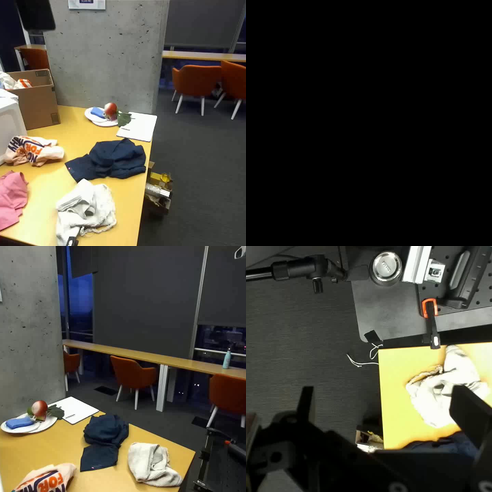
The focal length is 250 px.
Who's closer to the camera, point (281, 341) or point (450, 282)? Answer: point (450, 282)
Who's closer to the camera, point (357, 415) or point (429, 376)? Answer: point (429, 376)
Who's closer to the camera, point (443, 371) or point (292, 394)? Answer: point (443, 371)
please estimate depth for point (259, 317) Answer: 1.58 m
